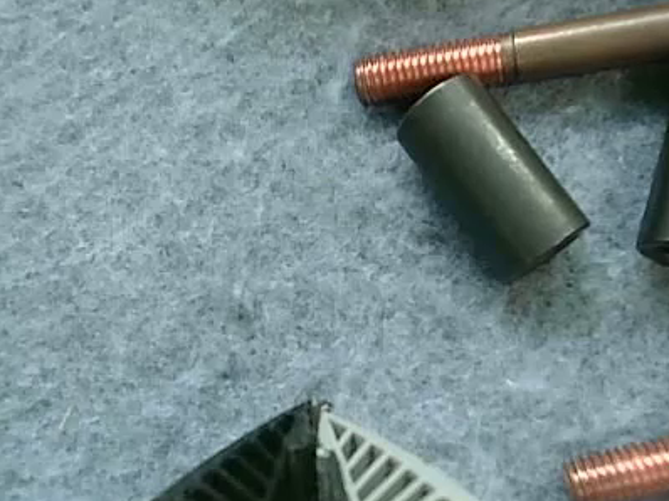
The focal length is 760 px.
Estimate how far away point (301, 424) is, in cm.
12.7
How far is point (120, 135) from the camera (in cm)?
15.3
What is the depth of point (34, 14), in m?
0.159
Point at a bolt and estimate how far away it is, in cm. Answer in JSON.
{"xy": [580, 39], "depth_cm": 13.4}
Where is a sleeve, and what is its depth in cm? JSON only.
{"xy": [495, 172], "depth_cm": 12.7}
